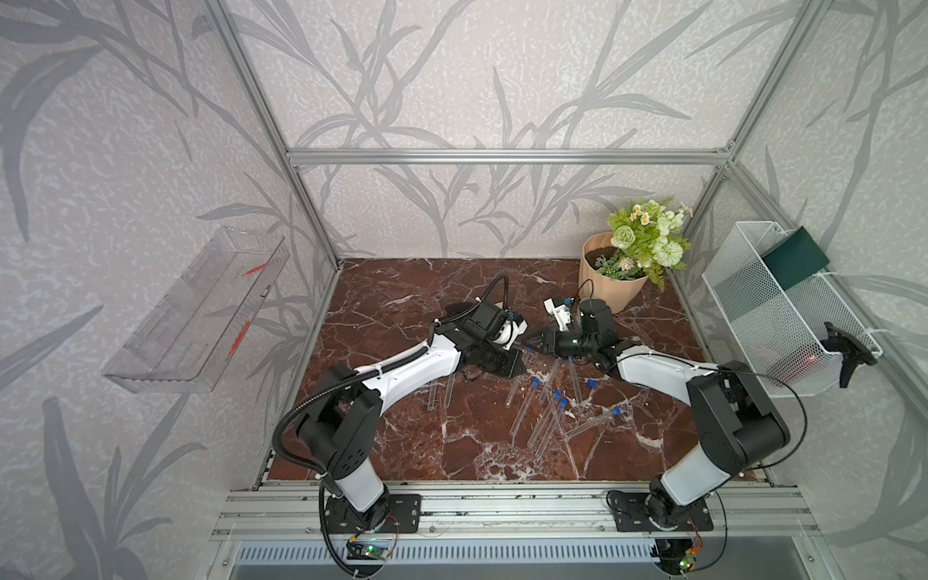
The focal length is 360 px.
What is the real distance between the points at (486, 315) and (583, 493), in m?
0.460
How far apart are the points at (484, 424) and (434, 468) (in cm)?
15.2
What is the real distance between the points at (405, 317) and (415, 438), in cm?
36.6
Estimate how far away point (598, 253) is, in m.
1.087
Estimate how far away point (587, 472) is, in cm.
80.7
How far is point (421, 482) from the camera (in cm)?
80.8
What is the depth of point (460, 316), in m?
0.699
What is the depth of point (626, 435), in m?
0.860
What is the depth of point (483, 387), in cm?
93.6
